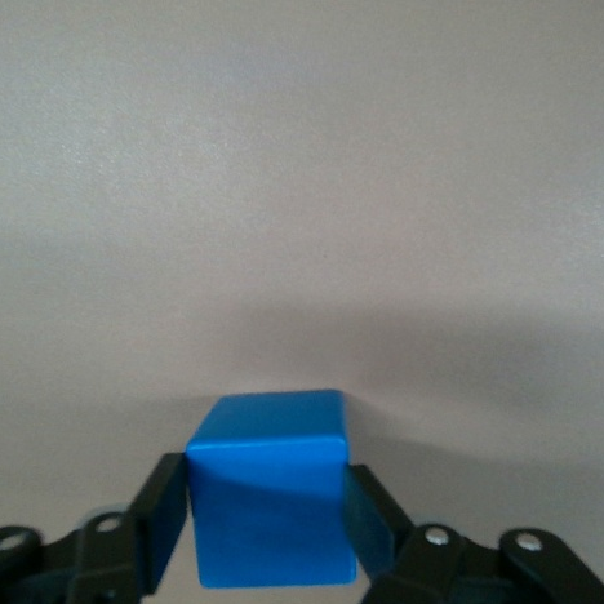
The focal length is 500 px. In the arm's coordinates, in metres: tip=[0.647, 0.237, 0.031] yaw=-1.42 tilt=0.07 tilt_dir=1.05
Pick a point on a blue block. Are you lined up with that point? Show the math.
Blue block: at (270, 475)
Going straight down, the gripper lands at: (272, 483)
Gap right in the picture ~ 0.002 m
Gap up in the picture ~ 0.010 m
Picture right, in the arm's axes = (cos(yaw), sin(yaw)) = (cos(-1.42), sin(-1.42)) = (0.150, -0.989)
Picture up, in the arm's axes = (-sin(yaw), cos(yaw)) = (0.989, 0.150)
Move = gap right * picture right + gap up * picture up = 0.002 * (0.150, -0.989) + 0.010 * (0.989, 0.150) = (0.010, 0.000) m
Goal = tip + move = (0.647, 0.237) + (0.010, 0.000) = (0.657, 0.237) m
Length of the move = sqrt(0.010**2 + 0.000**2) = 0.010 m
Lined up (within 0.02 m)? 0.010 < 0.02, so yes
